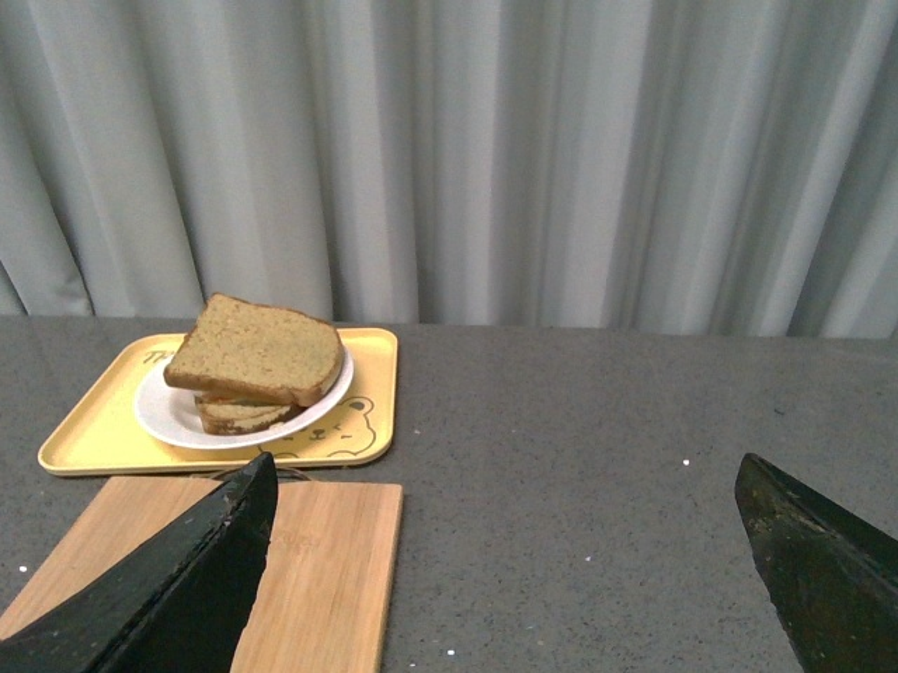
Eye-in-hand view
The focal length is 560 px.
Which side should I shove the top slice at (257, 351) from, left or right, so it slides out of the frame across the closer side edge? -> Right
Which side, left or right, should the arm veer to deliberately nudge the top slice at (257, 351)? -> Left
